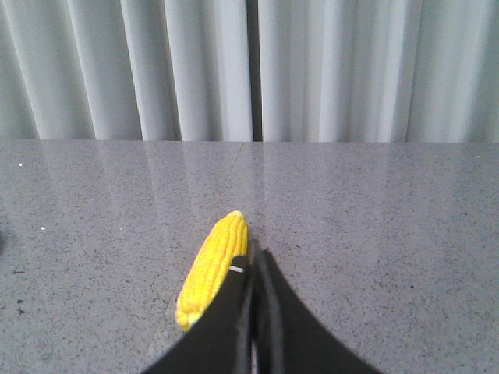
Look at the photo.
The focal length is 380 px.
claw tip to the corn seen at (226,243) distance (centimeters) = 27.3
